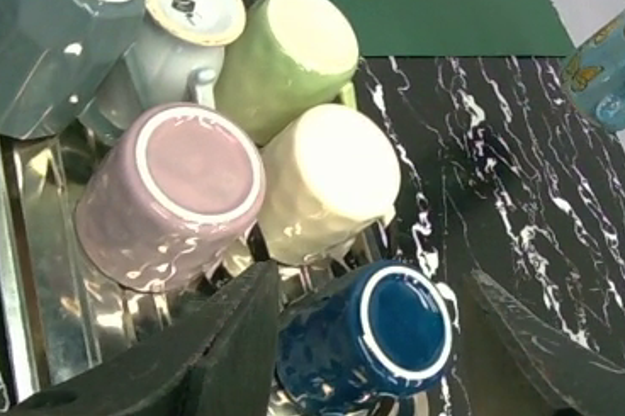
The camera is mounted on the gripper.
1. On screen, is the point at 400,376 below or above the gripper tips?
In the frame, the point at 400,376 is below the gripper tips.
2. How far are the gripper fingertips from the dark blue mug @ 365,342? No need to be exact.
0.23 metres from the fingertips.
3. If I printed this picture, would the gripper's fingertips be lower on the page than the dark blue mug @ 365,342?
No.
